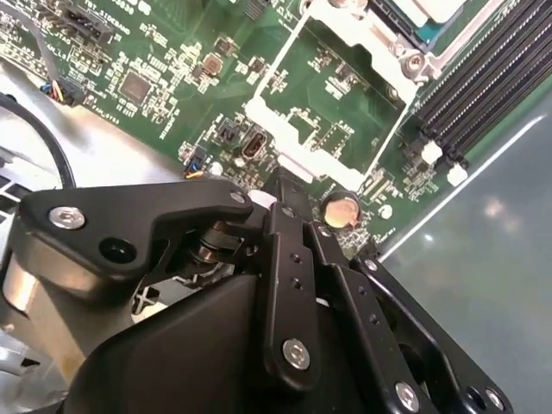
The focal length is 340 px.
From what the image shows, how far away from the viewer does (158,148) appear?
0.565 ft

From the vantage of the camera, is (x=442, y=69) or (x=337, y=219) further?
(x=337, y=219)

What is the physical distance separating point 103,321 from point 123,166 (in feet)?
0.475

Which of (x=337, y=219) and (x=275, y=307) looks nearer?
(x=275, y=307)

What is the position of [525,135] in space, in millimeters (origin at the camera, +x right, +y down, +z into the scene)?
(126, -36, 170)

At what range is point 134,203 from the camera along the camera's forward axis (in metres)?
0.081

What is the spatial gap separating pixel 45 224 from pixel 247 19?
12.3cm

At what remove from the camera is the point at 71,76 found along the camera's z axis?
0.153 m

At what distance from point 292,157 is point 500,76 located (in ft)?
0.365

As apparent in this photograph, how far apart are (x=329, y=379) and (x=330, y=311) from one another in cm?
2.4

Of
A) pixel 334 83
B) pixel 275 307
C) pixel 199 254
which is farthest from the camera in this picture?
pixel 334 83

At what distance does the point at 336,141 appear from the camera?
17.6cm

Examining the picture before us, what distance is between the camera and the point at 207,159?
0.176m

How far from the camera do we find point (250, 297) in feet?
0.268

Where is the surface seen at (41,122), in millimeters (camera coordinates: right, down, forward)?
(-116, -42, 167)

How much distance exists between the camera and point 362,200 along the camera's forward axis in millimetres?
195

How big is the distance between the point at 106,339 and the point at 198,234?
45mm

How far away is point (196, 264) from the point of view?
0.341ft

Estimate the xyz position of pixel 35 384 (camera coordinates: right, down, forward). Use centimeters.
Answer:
(-9.4, 7.0, 13.2)

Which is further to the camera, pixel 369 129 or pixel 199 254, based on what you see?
pixel 369 129

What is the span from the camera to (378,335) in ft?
0.264

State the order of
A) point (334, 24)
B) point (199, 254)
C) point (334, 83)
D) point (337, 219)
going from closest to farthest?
point (199, 254), point (334, 24), point (334, 83), point (337, 219)

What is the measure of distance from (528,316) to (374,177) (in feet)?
0.574
